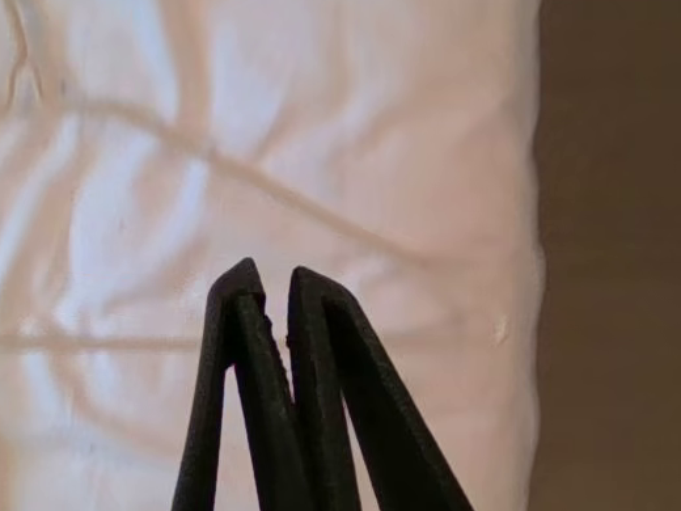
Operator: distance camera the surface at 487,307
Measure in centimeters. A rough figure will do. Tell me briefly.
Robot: From where the picture was taken, the surface at 487,307 is about 39 centimeters away.
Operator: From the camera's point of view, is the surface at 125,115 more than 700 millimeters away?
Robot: No.
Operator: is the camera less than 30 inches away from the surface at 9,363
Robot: Yes.
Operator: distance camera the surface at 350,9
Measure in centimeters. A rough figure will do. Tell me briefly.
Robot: The camera is separated from the surface at 350,9 by 36 centimeters.
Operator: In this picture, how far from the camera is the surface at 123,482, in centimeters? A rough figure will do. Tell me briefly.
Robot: The surface at 123,482 is at a depth of 37 centimeters.
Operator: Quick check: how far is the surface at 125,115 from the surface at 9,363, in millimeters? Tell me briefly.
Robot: Going straight from the surface at 125,115 to the surface at 9,363 covers 125 millimeters.
